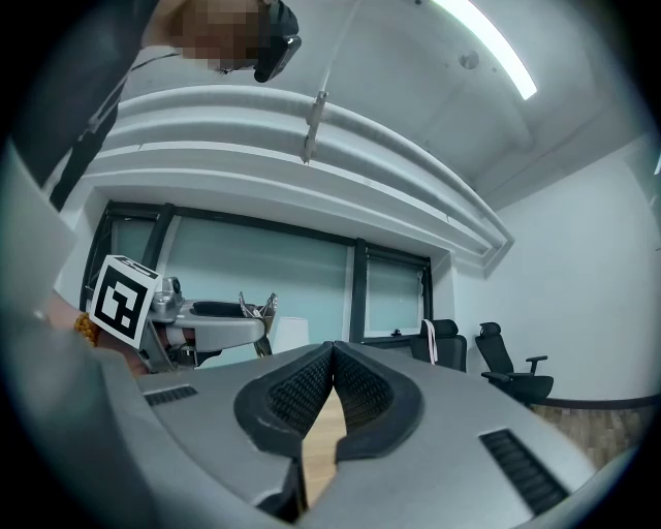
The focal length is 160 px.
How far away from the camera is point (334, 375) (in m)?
0.098

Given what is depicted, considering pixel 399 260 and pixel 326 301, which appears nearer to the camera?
pixel 326 301

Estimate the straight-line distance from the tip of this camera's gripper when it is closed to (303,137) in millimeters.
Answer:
948

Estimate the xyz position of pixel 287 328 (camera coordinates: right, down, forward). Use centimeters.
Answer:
(-16.8, 23.3, 54.9)

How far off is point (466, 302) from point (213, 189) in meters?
2.407

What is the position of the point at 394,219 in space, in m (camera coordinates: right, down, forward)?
(0.509, -0.384, 1.213)

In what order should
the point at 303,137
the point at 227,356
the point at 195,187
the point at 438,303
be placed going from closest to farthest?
the point at 303,137 < the point at 195,187 < the point at 227,356 < the point at 438,303

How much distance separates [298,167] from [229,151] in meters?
0.470

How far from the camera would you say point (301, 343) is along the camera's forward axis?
538 millimetres

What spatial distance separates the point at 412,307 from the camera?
4.913 feet

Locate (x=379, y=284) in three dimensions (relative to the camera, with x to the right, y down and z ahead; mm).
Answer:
(435, 174, 1403)

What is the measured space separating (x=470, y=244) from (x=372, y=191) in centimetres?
152.6

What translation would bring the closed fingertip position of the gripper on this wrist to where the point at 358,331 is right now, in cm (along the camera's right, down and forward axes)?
(21.5, 46.4, 106.2)

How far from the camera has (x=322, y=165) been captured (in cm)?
91.2

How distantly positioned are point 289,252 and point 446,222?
4.852ft

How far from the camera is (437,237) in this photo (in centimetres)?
137.7

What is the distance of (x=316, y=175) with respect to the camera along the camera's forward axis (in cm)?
95.2

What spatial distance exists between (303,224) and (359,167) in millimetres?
593

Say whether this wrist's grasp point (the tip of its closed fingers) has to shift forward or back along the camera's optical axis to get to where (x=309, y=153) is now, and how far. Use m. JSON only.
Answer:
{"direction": "forward", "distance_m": 0.637}

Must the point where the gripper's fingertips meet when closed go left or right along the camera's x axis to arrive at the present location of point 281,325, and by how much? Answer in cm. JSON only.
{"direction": "left", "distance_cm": 18.8}

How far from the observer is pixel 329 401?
1.934ft

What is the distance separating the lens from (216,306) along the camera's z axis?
19.7 cm

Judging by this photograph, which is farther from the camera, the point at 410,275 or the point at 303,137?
the point at 410,275

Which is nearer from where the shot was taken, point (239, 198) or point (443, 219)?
point (239, 198)

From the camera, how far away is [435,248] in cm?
136.0

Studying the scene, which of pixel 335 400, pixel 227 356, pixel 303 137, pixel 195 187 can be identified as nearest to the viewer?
pixel 335 400

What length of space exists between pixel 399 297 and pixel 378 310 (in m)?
0.286
